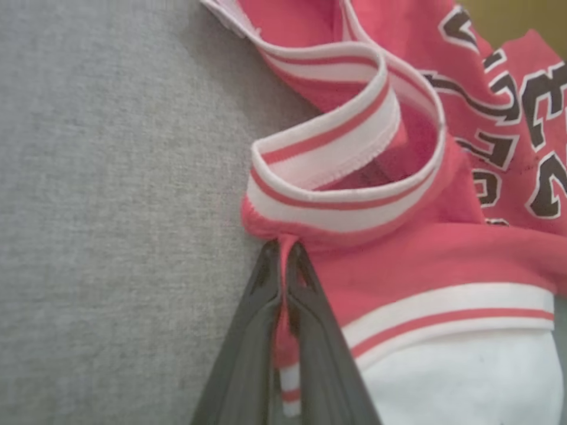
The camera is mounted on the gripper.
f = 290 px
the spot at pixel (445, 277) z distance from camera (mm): 111
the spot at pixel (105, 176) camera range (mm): 88
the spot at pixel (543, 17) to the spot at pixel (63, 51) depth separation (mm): 403
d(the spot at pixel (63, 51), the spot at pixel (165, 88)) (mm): 35
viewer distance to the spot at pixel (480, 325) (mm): 105
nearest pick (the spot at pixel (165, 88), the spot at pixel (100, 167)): spot at pixel (100, 167)
